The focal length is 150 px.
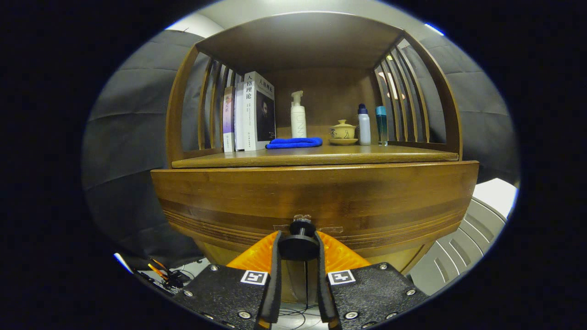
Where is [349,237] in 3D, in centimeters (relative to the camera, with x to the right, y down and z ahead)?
(6.3, 9.2, 15.8)

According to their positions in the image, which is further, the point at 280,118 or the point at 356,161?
the point at 280,118

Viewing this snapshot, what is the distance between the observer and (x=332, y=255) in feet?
0.32

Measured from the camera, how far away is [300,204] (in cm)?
16.0

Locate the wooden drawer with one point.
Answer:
[316,197]

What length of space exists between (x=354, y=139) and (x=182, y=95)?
445 millimetres

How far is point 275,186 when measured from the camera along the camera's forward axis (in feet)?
0.53

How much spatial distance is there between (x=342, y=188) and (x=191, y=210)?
8.98 inches

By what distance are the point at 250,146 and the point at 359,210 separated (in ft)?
1.01

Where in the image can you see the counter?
(316, 157)

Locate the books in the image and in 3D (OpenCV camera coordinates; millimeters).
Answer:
(250, 112), at (-120, -169, 342)

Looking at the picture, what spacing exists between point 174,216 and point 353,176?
1.033 feet

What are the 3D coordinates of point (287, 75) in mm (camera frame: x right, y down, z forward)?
(-38, -415, 458)

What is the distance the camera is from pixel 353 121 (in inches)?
18.66

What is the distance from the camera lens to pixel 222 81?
0.34m

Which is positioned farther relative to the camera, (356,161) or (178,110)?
(178,110)

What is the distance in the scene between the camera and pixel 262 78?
0.36 metres

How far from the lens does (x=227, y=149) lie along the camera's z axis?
1.288 feet

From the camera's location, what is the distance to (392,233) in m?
0.15

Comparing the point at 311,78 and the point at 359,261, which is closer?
the point at 359,261
